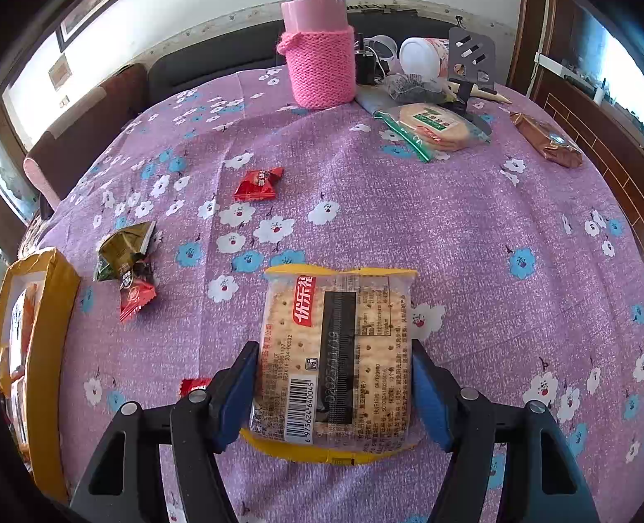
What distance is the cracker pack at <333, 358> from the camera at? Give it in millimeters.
Approx. 103 millimeters
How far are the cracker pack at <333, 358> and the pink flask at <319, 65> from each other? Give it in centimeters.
Approx. 28 centimeters
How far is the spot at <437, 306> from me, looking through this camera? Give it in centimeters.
Approx. 13 centimeters
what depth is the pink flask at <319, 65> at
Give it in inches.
Approx. 8 inches
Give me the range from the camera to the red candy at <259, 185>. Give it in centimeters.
Approx. 17 centimeters
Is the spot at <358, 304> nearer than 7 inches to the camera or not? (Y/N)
Y
